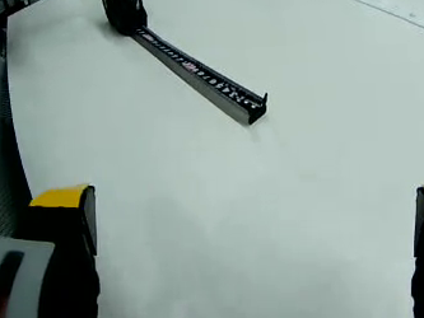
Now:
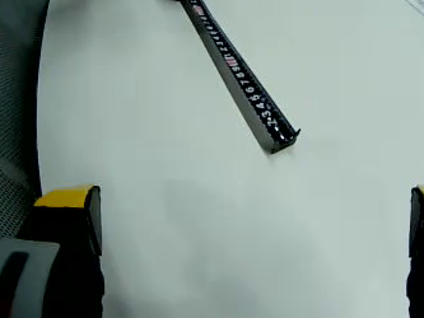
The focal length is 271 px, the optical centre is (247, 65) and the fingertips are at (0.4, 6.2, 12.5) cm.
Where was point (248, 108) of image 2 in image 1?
[215, 95]
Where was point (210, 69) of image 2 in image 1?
[172, 77]
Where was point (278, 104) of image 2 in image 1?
[241, 85]
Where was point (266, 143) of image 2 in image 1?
[241, 117]
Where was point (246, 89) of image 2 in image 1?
[209, 82]
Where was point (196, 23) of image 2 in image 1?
[149, 48]
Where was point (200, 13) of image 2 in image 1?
[150, 39]
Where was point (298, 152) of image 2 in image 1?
[271, 116]
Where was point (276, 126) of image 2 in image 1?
[245, 100]
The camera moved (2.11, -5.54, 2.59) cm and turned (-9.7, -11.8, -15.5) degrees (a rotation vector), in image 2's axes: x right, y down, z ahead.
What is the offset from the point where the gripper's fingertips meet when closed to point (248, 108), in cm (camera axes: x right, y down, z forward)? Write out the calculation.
In image 1: (215, 95)
Lens distortion: small
Corrected for the turn = (215, 95) rotated by (9.7, 11.8, 15.5) degrees = (270, 47)
Parallax in y = 47 - 108 = -61 px
Pixels from centre = 47 - 65 = -18 px
Depth = (focal length * move down - pixels from centre * move ahead) / parallax = (271 * (-5.54) - (-18) * 2.59) / (-61) = (-1501.34 - (-46.62)) / (-61) = -1454.72 / (-61) = 23.8 cm
Right of the camera = (x - centre x) * depth / focal length = (248 - 247) * 23.8 / 271 = 0.1 cm
Down from the camera = (y - centre y) * depth / focal length = (108 - 65) * 23.8 / 271 = 3.8 cm
From the fingertips = (right, down, depth) - fingertips = (0.1, 3.8, 23.8) - (0.4, 6.2, 12.5) = (-0.3, -2.4, 11.3) cm
Between the fingers? no
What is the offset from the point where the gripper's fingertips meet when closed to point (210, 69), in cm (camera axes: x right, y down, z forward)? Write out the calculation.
In image 1: (172, 77)
Lens distortion: small
Corrected for the turn = (172, 77) rotated by (9.7, 11.8, 15.5) degrees = (234, 19)
Parallax in y = 19 - 69 = -50 px
Pixels from centre = 19 - 65 = -46 px
Depth = (focal length * move down - pixels from centre * move ahead) / parallax = (271 * (-5.54) - (-46) * 2.59) / (-50) = (-1501.34 - (-119.14)) / (-50) = -1382.2 / (-50) = 27.6 cm
Right of the camera = (x - centre x) * depth / focal length = (210 - 247) * 27.6 / 271 = -3.8 cm
Down from the camera = (y - centre y) * depth / focal length = (69 - 65) * 27.6 / 271 = 0.4 cm
From the fingertips = (right, down, depth) - fingertips = (-3.8, 0.4, 27.6) - (0.4, 6.2, 12.5) = (-4.2, -5.8, 15.1) cm
Between the fingers? no
